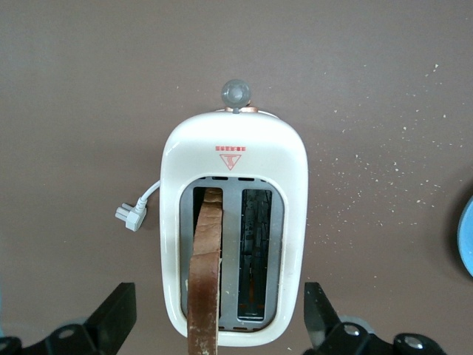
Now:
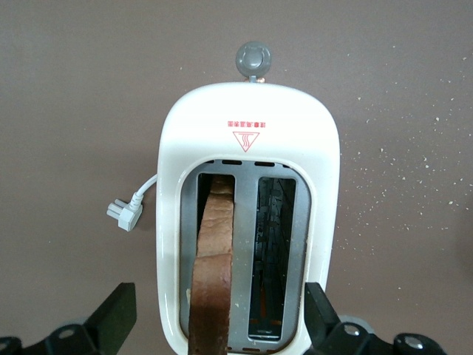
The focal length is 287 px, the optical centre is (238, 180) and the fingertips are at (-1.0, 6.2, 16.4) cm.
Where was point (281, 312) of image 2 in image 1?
[264, 297]
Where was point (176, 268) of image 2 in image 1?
[177, 262]
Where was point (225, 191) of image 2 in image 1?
[215, 199]
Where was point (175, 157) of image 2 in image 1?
[174, 174]
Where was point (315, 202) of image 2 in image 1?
[287, 209]
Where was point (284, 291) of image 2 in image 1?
[266, 280]
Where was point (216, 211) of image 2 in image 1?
[208, 218]
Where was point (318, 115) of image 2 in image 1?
[288, 139]
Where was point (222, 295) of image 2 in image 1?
[211, 283]
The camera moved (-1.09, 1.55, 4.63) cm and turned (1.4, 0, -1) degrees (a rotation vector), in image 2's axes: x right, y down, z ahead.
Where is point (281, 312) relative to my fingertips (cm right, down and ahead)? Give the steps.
In image 1: (264, 297)
Lens distortion: small
Without the rotation = (264, 297) rotated by (-1.4, 0, 1) degrees = (262, 306)
Parallax in x = 262 - 281 = -19 px
Pixels from centre = 262 - 238 = 24 px
Depth = (focal length * move right - pixels from centre * move ahead) / parallax = (287 * (-1.09) - 24 * 4.63) / (-19) = (-312.83 - 111.12) / (-19) = -423.95 / (-19) = 22.3 cm
Right of the camera = (x - centre x) * depth / focal length = (281 - 238) * 22.3 / 287 = 3.3 cm
Down from the camera = (y - centre y) * depth / focal length = (312 - 180) * 22.3 / 287 = 10.3 cm
From the fingertips = (right, down, depth) - fingertips = (3.3, 10.3, 22.3) - (-1.0, 6.2, 16.4) = (4.3, 4.1, 5.9) cm
Would the fingertips close on that exact spot? no
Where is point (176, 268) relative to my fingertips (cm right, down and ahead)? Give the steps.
In image 1: (177, 262)
Lens distortion: small
Without the rotation = (177, 262) rotated by (-1.4, 0, 1) degrees = (175, 269)
Parallax in x = 175 - 176 = -1 px, too small to triangulate
Depth by eye ≈ 20.7 cm
Right of the camera = (x - centre x) * depth / focal length = (176 - 238) * 20.7 / 287 = -4.5 cm
Down from the camera = (y - centre y) * depth / focal length = (268 - 180) * 20.7 / 287 = 6.3 cm
From the fingertips = (right, down, depth) - fingertips = (-4.5, 6.3, 20.7) - (-1.0, 6.2, 16.4) = (-3.5, 0.1, 4.3) cm
Would the fingertips close on that exact spot? no
